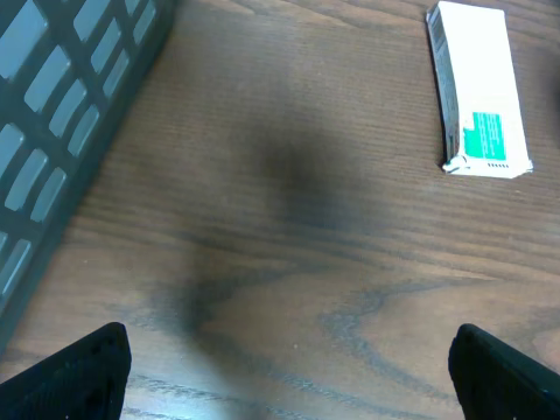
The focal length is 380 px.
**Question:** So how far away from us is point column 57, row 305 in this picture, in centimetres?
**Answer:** 20.8 cm

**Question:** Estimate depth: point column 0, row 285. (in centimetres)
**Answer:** 16.3 cm

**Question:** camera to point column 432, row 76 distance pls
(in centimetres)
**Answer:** 27.3 cm

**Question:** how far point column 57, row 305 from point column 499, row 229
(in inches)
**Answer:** 10.7 in

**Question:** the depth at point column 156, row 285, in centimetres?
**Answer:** 21.6 cm

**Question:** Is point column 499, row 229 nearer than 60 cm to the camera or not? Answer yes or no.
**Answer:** yes

